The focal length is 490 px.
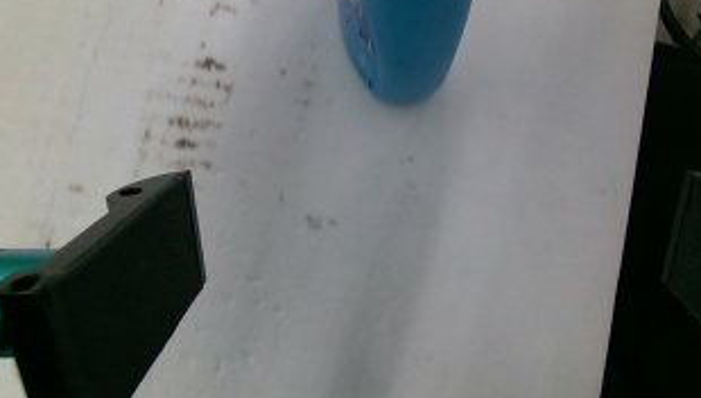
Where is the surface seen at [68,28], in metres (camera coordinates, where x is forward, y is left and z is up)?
(0.278, 0.154, 0.094)

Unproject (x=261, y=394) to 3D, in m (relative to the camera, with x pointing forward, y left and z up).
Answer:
(0.251, 0.044, -0.097)

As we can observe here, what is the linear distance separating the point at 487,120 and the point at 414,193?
56 millimetres

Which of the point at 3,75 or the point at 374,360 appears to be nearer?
the point at 374,360

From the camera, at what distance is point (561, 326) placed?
247 millimetres

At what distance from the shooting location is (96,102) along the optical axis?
0.892ft

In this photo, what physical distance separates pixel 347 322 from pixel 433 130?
0.11m

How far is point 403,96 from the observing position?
24.7 cm

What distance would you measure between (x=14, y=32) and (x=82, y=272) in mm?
277

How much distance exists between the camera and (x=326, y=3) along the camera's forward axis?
0.27 m

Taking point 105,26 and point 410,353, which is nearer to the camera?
point 410,353

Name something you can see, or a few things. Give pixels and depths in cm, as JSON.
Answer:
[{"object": "bottle", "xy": [408, 3], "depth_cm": 16.2}]

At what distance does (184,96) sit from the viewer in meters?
0.27

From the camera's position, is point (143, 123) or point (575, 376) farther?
point (143, 123)

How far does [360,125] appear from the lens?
263mm

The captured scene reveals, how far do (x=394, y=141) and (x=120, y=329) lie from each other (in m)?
0.20

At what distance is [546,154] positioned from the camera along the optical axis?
0.26 m

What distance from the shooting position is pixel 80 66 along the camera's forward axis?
0.28 metres
